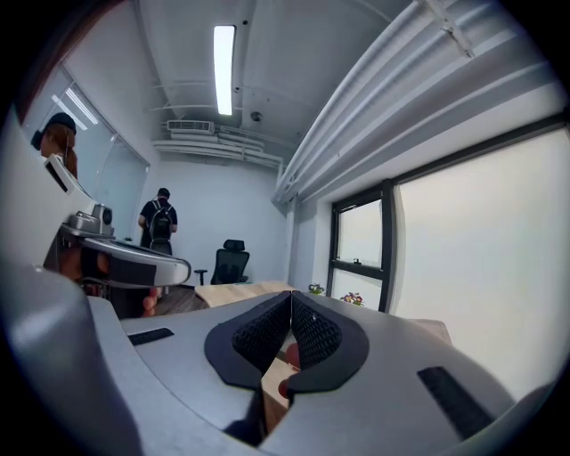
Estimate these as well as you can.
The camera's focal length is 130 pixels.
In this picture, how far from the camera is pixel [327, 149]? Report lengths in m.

1.11 metres.

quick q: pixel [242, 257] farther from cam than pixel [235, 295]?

Yes.

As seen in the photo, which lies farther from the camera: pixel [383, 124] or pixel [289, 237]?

Pixel [289, 237].

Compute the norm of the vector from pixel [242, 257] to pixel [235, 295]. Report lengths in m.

1.21 metres.

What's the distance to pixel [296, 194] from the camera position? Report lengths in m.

2.50 metres.

